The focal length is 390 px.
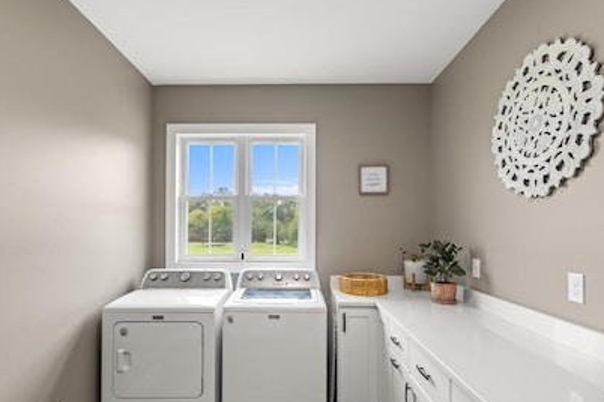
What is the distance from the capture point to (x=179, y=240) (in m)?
3.21

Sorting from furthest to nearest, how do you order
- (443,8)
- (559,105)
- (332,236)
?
(332,236) > (443,8) > (559,105)

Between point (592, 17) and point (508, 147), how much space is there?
2.05 feet

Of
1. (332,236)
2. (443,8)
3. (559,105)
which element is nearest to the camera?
(559,105)

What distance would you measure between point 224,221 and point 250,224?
218 millimetres

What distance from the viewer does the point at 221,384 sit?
2.30 m

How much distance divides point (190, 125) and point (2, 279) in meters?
1.95

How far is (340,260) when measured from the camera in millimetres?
3143

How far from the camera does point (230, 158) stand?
3.31m

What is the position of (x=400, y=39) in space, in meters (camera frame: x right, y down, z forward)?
(0.60, -0.98, 2.57)

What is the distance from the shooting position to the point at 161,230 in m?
3.15

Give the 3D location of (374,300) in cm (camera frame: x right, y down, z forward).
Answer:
(48, 67, 256)

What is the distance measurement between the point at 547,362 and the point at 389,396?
104 centimetres

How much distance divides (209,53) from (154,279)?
165cm

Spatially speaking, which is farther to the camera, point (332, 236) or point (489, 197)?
point (332, 236)

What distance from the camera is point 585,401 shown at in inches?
41.9

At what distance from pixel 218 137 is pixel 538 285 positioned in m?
2.50

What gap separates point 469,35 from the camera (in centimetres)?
253

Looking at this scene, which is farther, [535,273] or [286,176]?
[286,176]

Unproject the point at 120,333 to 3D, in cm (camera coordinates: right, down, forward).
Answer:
(-107, 79, 218)

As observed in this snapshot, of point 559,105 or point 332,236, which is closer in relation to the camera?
point 559,105

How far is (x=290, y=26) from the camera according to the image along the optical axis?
2369 mm

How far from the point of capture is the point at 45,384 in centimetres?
176
